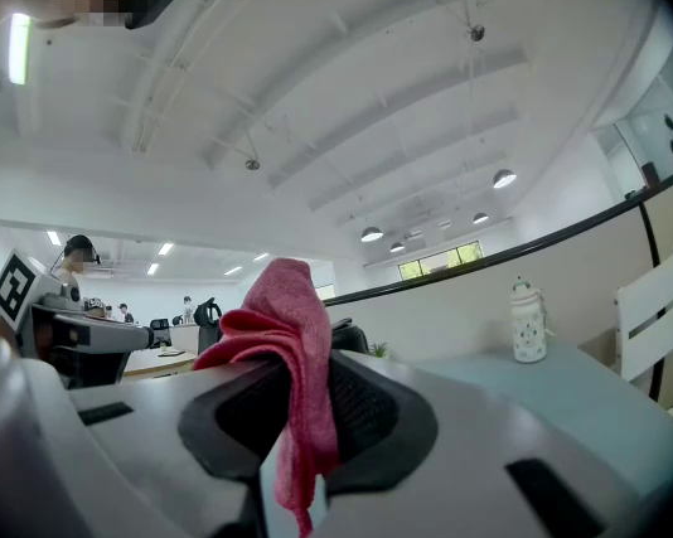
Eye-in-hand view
Input: Between the point at [390, 194] and the point at [308, 146], which is nearer the lens?
Output: Closer: the point at [308, 146]
Input: What's the depth of the point at [367, 81] in this frame (cm)?
Output: Around 196 cm.
Input: Work out which of the pink fabric and the point at [272, 117] is closer to the camera. Write none for anything that's not in the picture.
Output: The pink fabric, I think.
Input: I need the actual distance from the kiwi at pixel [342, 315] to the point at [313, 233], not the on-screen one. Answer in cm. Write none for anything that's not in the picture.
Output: none
